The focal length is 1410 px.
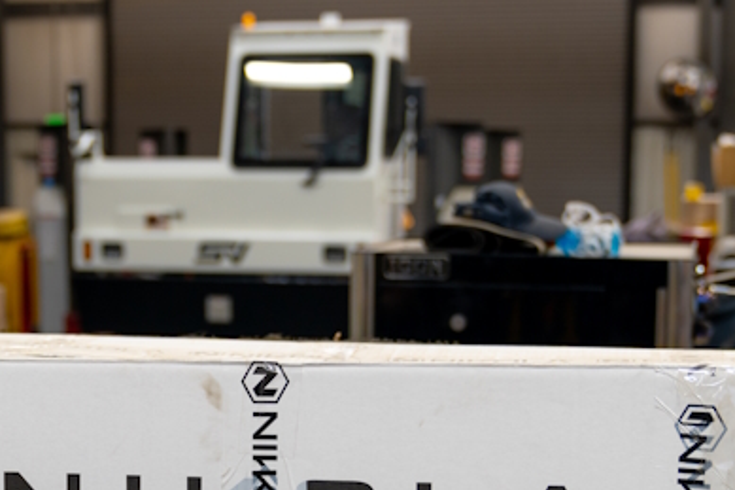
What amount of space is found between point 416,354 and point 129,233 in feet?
16.9

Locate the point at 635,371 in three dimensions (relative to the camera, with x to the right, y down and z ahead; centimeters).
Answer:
(23, 11, 125)

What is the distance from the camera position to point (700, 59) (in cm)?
1200

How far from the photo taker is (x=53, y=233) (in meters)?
7.84

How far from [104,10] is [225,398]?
1185cm

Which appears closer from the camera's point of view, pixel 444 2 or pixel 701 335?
pixel 701 335

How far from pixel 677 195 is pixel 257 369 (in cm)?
1023

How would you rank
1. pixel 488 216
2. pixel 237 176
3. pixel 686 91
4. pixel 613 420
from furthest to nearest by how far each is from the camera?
pixel 686 91
pixel 237 176
pixel 488 216
pixel 613 420

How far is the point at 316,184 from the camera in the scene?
630 cm

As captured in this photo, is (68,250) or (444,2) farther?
(444,2)

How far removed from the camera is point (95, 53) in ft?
42.0

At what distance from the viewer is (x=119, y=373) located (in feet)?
4.29

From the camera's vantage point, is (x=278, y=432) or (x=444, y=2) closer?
(x=278, y=432)

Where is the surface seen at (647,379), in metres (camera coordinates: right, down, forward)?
(0.24, 0.12, 1.25)

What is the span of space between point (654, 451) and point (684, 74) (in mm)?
10721

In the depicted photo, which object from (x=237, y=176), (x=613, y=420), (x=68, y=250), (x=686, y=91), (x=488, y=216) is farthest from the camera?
(x=686, y=91)

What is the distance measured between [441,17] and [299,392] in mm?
11158

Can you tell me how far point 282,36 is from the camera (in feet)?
21.5

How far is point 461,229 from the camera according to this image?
3.11 meters

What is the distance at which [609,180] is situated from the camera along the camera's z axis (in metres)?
11.9

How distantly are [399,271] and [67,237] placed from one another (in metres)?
5.08

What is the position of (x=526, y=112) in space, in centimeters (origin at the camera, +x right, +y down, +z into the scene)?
(131, -109, 1205)

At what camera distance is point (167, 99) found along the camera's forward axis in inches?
492
